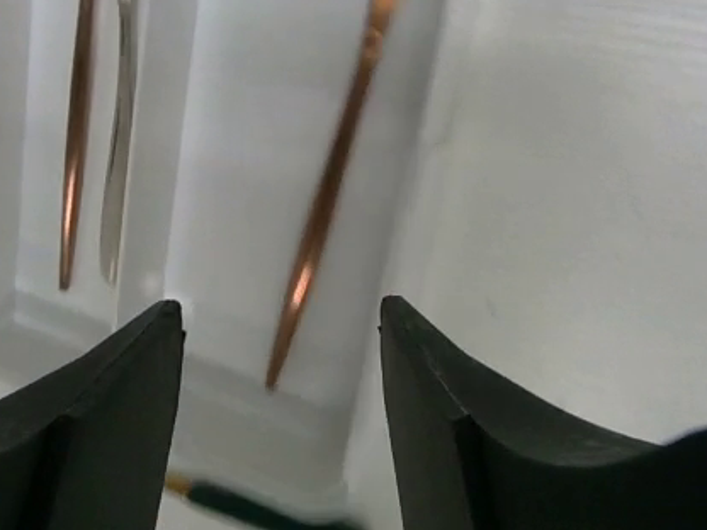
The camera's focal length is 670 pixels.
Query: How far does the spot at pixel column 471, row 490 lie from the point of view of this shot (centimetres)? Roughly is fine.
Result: 7
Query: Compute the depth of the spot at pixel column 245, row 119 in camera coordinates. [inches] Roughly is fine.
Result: 10
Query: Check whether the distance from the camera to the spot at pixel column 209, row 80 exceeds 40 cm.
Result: nope
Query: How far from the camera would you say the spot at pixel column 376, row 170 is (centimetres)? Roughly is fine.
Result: 24
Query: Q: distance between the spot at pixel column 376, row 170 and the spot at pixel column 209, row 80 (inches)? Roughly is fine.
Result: 3
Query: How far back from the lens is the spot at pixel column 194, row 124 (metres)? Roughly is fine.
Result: 0.26
